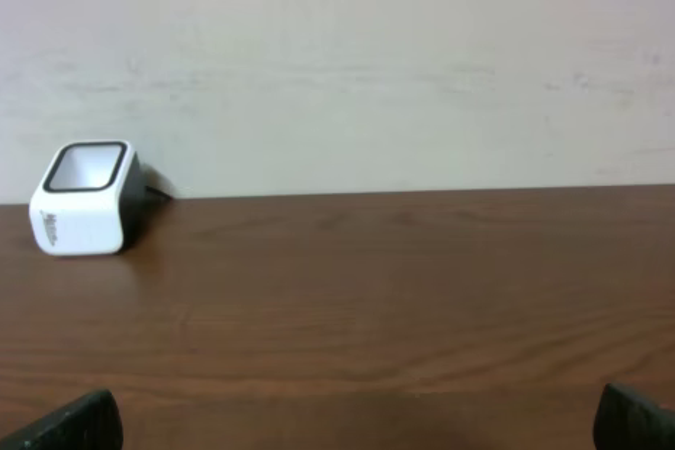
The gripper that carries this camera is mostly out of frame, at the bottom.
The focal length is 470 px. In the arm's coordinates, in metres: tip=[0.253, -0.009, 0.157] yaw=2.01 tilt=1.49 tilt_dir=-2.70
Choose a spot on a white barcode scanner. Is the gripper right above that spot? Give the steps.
White barcode scanner: pixel (86, 203)
Where the gripper would land: below the image
Gap right in the image: about -0.261 m
Gap up in the image: about 0.356 m
Image right, in the arm's axes = (cos(yaw), sin(yaw)) = (cos(2.01), sin(2.01)) = (-0.425, 0.905)
Image up, in the arm's axes = (-sin(yaw), cos(yaw)) = (-0.905, -0.425)
Move = gap right * image right + gap up * image up = -0.261 * (-0.425, 0.905) + 0.356 * (-0.905, -0.425) = (-0.211, -0.388) m
New position = tip + move = (0.253, -0.009) + (-0.211, -0.388) = (0.042, -0.397) m
Length of the move = sqrt((-0.211)^2 + (-0.388)^2) = 0.442 m
Lined up (within 0.02 m)? 0.442 >= 0.02, so no
